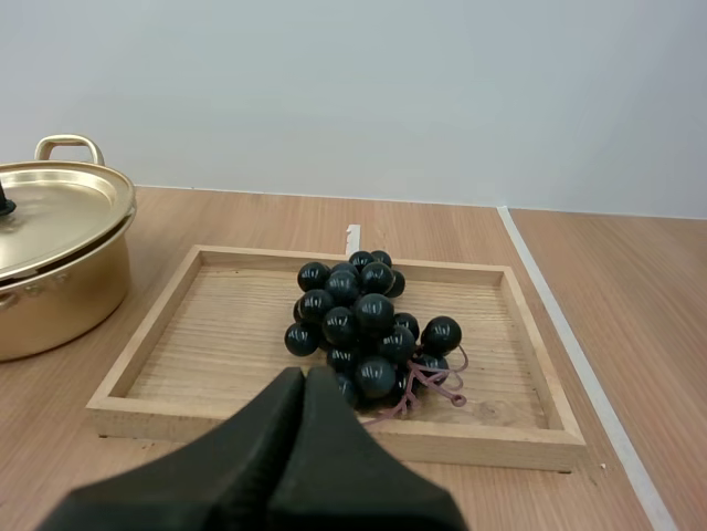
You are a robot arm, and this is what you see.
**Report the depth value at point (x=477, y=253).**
0.406 m

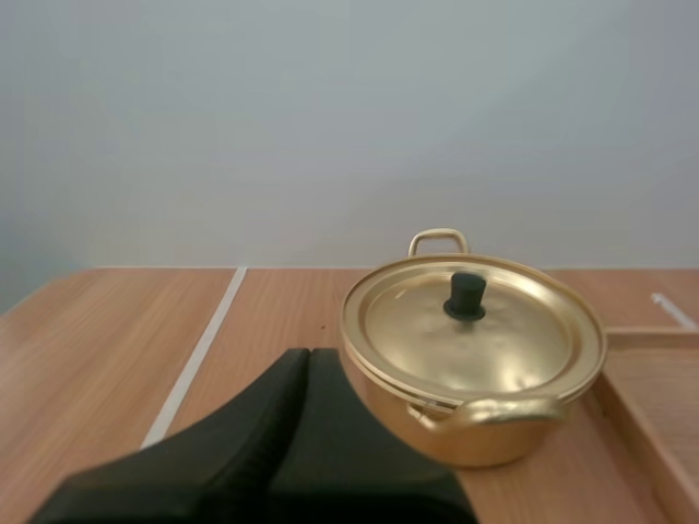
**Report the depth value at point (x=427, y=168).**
0.448 m

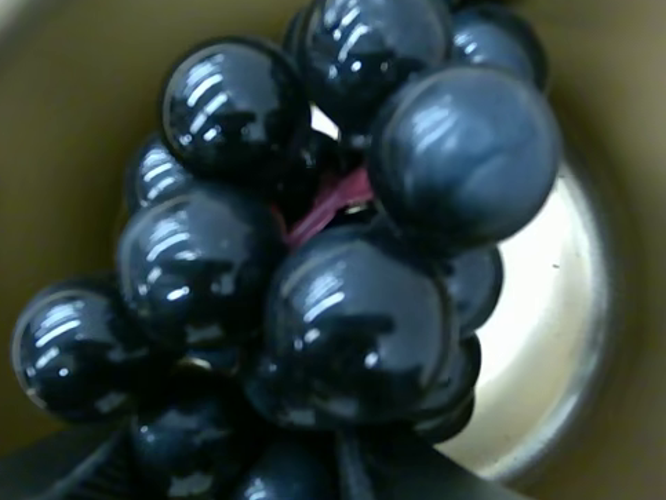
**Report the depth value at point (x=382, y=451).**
0.074 m

